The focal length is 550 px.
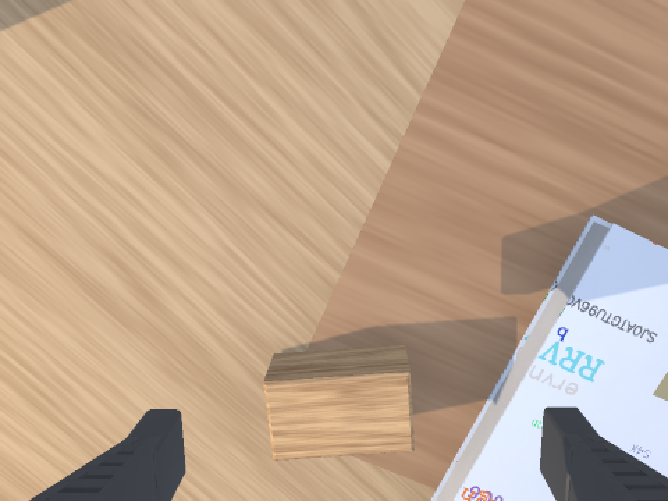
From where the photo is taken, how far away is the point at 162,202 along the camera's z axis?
0.206 metres

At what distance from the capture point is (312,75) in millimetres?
193

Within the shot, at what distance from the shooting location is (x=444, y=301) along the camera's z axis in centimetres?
20.9

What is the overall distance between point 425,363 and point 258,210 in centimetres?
8.7

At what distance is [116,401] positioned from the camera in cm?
22.6

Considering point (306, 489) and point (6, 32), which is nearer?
point (6, 32)

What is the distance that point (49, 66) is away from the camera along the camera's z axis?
197 millimetres

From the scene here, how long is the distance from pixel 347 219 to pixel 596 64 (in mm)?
102

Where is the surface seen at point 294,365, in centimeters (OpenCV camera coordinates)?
(-1.4, 4.2, 20.4)

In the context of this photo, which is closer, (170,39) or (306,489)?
(170,39)

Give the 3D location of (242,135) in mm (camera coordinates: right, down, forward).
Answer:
(-32, -41, 199)

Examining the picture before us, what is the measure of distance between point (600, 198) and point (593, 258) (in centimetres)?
2.7

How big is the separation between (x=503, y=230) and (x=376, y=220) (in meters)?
0.047

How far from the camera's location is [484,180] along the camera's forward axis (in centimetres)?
19.8

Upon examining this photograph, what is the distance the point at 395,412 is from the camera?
192 mm

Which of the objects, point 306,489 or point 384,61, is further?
point 306,489

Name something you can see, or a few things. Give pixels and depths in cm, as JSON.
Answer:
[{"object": "block", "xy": [340, 402], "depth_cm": 19.2}]

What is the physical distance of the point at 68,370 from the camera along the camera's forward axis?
224 millimetres
